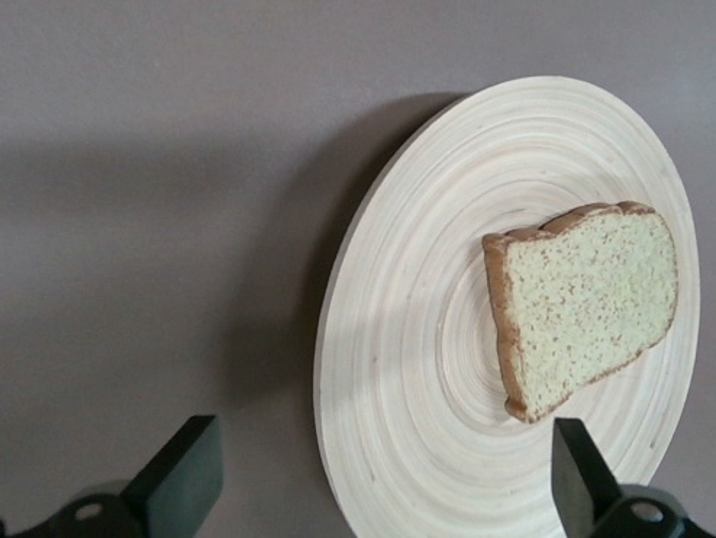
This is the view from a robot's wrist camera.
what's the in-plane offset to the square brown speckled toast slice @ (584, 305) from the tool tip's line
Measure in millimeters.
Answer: right: 111 mm, up: 5 mm
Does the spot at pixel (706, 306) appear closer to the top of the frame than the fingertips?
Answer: yes
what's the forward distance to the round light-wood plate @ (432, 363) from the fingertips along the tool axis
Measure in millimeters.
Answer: approximately 143 mm
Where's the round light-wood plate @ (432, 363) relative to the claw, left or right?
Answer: right
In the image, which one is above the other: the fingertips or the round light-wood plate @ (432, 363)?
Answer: the round light-wood plate @ (432, 363)
